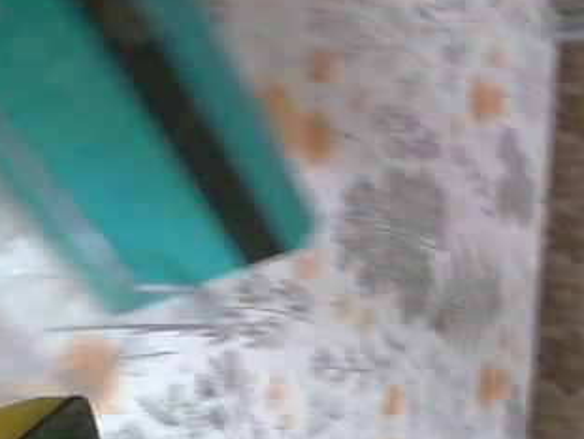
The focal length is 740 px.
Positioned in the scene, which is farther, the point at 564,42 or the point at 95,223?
the point at 564,42

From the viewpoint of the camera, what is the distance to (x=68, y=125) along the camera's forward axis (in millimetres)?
154

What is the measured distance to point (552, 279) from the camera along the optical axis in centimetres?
79.8

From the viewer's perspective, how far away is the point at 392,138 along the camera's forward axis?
1.506 feet

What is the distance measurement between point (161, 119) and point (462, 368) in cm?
46.5

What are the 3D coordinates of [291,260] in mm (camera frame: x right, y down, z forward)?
(0, 20, 374)

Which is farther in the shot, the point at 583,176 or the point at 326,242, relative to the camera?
the point at 583,176

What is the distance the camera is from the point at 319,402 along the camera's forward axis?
1.319 feet

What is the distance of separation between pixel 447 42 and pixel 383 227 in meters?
0.160

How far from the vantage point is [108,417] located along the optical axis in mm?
284

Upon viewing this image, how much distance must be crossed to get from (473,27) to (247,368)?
0.346 metres

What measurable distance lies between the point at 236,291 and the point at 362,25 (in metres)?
0.178

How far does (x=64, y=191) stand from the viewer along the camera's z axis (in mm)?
164

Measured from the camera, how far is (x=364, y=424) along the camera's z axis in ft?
1.462

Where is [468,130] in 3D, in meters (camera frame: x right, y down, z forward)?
(0.139, -0.069, 0.563)

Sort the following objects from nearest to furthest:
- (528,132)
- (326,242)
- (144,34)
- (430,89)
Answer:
(144,34) → (326,242) → (430,89) → (528,132)

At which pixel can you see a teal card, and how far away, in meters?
[93,140], 0.157 meters

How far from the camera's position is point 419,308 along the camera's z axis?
0.503m
